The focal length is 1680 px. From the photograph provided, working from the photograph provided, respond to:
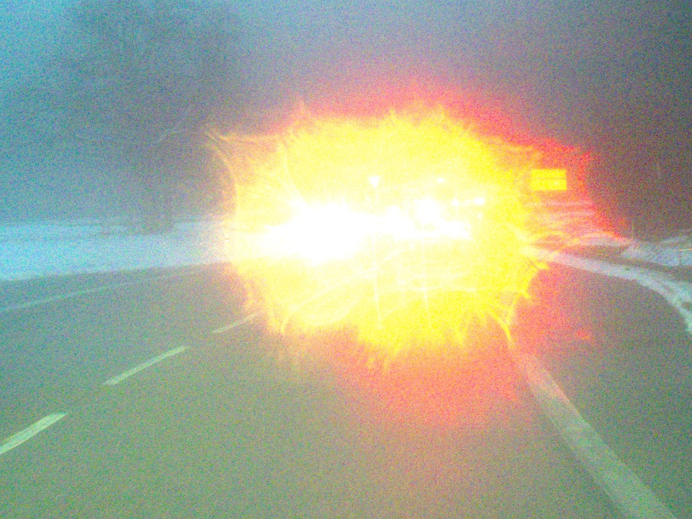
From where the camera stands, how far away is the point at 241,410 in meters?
12.6

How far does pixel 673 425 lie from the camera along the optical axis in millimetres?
12461

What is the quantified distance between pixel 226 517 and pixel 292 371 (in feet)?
24.7

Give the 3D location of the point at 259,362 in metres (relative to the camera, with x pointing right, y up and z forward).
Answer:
(-0.84, -1.00, 16.43)

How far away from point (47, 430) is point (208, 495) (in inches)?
103

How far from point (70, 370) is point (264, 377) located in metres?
1.79

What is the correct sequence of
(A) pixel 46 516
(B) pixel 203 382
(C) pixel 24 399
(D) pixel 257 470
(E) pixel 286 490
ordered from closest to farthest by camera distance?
(A) pixel 46 516 → (E) pixel 286 490 → (D) pixel 257 470 → (C) pixel 24 399 → (B) pixel 203 382

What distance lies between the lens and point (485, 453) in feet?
35.5

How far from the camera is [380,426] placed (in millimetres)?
12015

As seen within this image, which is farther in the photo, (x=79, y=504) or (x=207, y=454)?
(x=207, y=454)

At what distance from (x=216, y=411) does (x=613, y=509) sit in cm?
430

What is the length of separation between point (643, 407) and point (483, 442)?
8.76ft

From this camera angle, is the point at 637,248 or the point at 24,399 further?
the point at 637,248

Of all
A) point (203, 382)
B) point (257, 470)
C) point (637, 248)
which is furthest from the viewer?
point (637, 248)

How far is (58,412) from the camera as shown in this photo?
1215cm

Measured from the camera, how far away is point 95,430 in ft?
36.2

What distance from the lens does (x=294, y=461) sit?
10186mm

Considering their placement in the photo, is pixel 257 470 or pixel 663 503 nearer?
pixel 663 503

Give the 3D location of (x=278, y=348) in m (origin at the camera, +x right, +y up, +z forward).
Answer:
(-0.74, -0.97, 18.50)

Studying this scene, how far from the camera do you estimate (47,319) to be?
22.3 meters

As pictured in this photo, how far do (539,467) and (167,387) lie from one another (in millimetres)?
4647

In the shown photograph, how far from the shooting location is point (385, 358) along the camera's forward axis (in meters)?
17.7

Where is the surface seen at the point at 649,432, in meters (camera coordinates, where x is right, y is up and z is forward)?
(2.22, -1.26, 12.33)
